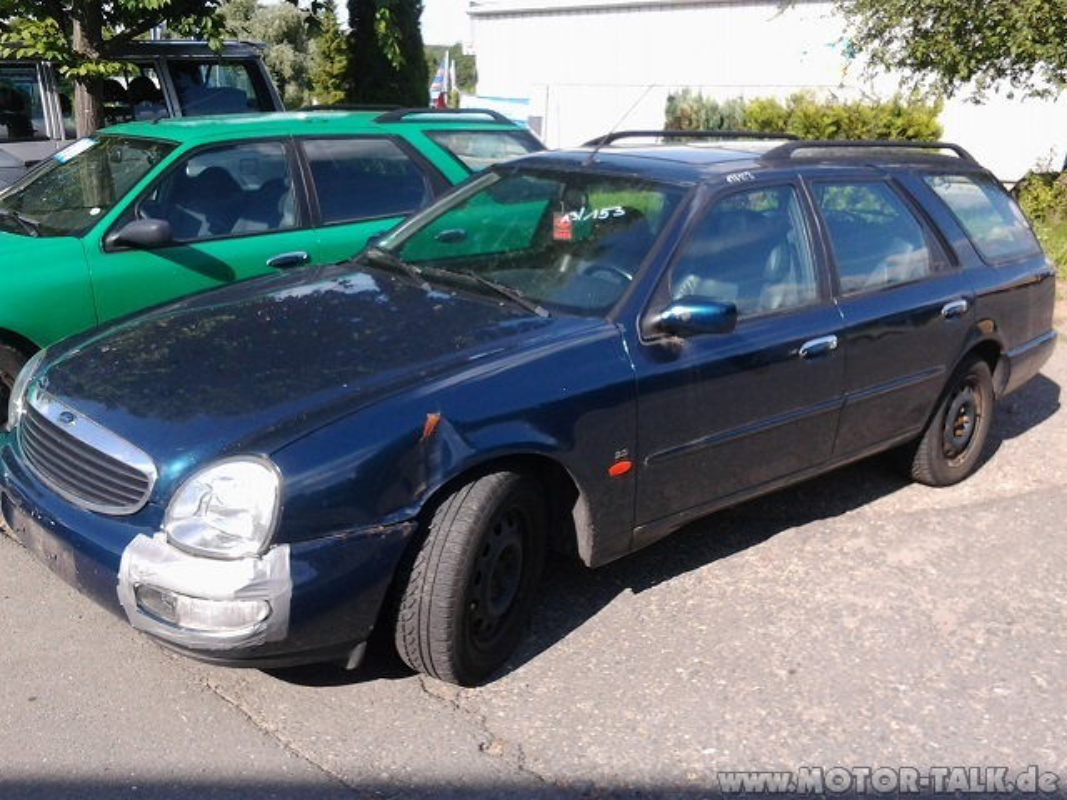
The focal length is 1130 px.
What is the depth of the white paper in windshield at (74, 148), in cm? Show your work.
Opposite edges: (54, 160), (94, 138)
Physical size ~ 25.4 cm
Apparent size = sqrt((94 - 54)**2 + (160 - 138)**2) = 46 px
Depth = focal length * physical size / apparent size = 1130 * 25.4 / 46 = 624.0 cm
